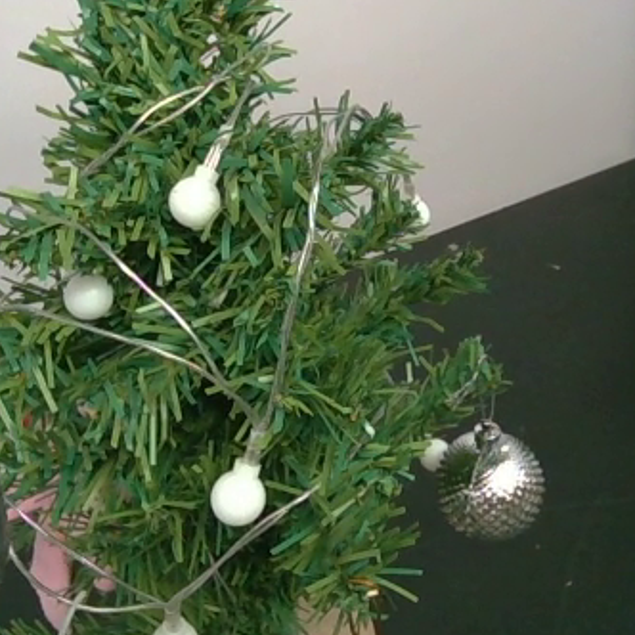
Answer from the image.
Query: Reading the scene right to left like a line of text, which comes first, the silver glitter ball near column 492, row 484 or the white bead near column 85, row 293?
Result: The silver glitter ball
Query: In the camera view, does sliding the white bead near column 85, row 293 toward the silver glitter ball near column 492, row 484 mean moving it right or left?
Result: Right
